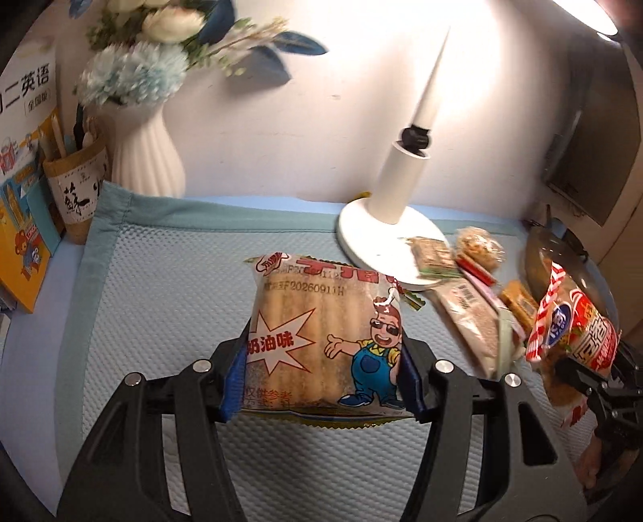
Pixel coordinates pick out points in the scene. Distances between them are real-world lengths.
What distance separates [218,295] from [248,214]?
0.368 feet

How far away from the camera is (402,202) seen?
0.295 m

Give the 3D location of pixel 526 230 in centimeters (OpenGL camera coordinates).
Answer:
(56.4, 7.6, -50.4)

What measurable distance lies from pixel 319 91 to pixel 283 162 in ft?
0.355

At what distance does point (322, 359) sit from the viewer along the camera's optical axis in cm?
8.0

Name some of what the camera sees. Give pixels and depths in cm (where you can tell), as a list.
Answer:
- pale blue textured mat (161,305): 18.9 cm
- white ribbed vase (143,155): 18.1 cm
- clear biscuit-stick packet (326,341)
- white desk lamp (396,197): 28.9 cm
- pen cup (78,191)

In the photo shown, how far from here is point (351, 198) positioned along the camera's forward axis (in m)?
0.385

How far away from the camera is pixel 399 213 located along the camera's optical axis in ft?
1.014

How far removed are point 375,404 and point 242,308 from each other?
0.161 metres

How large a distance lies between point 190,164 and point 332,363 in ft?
1.013

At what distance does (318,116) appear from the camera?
278 mm

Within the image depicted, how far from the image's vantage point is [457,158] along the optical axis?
360 mm

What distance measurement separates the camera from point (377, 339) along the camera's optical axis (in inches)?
3.34

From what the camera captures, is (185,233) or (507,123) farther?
(507,123)

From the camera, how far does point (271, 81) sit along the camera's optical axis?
0.230m

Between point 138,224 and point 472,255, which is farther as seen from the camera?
point 472,255

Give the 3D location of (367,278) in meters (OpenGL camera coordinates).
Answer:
(0.019, -0.008, -0.098)
